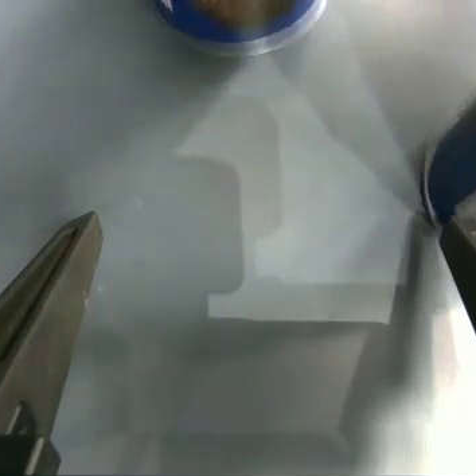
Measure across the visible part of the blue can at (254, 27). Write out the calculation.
Real size ~ 4.8 cm
Edges: (174, 27), (309, 27)
Size in the image = 309 - 174 = 135 px
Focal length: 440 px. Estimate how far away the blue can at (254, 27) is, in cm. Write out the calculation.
Distance = focal length * real size / size in the image = 440 * 4.8 / 135 = 15.6 cm
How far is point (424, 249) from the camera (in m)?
0.13
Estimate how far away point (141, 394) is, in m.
0.13
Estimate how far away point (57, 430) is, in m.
0.13
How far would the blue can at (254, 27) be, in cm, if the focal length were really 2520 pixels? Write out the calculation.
Distance = focal length * real size / size in the image = 2520 * 4.8 / 135 = 89.6 cm
